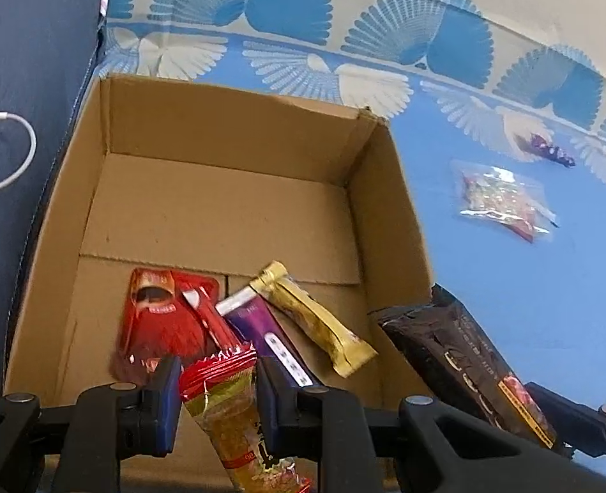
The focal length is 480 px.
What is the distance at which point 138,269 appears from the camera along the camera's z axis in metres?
0.405

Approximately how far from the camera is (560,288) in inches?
22.94

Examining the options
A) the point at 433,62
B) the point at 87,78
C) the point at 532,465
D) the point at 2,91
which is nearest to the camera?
the point at 532,465

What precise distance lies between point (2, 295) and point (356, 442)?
321mm

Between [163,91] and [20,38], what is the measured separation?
0.163 m

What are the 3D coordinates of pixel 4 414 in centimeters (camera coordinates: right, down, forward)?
(-5.6, 3.3, 7.4)

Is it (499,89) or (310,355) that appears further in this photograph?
(499,89)

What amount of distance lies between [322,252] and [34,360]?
11.46 inches

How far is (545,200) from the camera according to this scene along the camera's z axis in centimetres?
68.1

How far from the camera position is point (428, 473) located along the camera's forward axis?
75mm

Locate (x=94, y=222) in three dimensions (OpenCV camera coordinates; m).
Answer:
(-0.195, -0.023, 0.416)

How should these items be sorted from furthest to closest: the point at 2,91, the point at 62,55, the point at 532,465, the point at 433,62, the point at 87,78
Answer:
the point at 433,62 → the point at 87,78 → the point at 62,55 → the point at 2,91 → the point at 532,465

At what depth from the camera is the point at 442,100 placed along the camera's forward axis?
2.482ft

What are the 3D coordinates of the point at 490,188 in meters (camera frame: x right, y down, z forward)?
(0.277, -0.083, 0.655)

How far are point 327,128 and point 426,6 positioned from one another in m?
0.388

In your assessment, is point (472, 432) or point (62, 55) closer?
point (472, 432)

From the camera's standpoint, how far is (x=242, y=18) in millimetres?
664

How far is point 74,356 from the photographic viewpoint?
342mm

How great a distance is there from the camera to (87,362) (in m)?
0.342

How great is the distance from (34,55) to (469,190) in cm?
56.7

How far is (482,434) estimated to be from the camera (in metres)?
0.083

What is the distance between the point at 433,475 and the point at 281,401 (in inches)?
1.58

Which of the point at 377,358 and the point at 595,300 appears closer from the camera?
the point at 377,358
